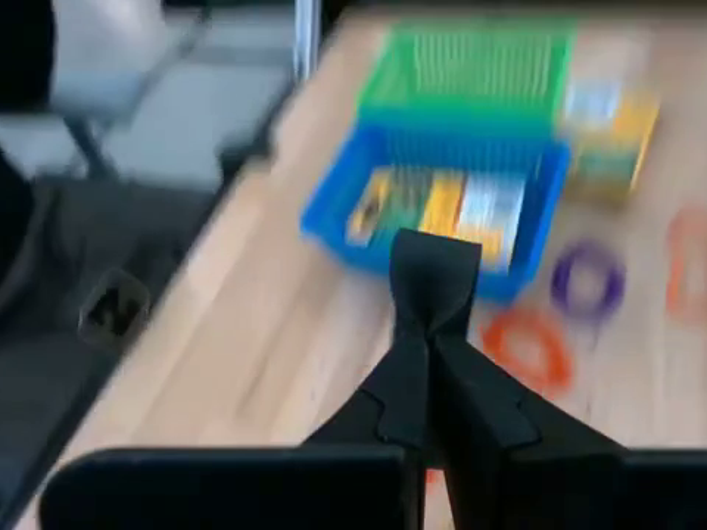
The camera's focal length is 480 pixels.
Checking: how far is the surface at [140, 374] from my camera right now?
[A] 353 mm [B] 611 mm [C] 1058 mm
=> [A] 353 mm
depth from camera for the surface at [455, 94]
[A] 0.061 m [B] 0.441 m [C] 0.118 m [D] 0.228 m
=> [B] 0.441 m
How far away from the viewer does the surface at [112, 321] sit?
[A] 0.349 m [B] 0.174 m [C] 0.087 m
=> [A] 0.349 m
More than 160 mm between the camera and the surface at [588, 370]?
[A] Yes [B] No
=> [A] Yes
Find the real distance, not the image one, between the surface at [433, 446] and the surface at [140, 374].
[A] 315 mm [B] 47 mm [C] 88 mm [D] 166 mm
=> [A] 315 mm
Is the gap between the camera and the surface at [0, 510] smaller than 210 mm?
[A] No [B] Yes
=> [A] No
